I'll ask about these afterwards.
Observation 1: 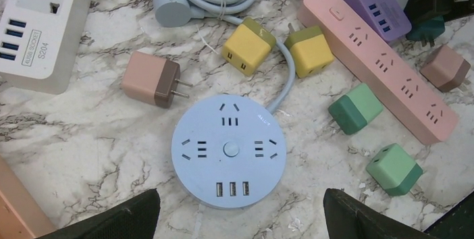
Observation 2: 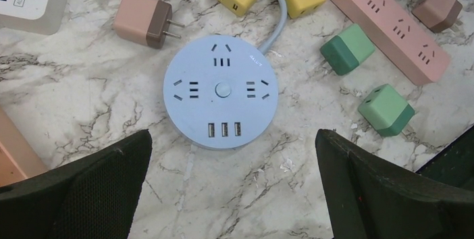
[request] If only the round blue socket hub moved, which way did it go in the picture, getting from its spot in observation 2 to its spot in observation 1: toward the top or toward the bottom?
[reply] Toward the bottom
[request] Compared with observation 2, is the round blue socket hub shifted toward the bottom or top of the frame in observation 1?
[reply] Bottom
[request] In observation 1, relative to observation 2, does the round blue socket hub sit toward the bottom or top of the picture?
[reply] Bottom
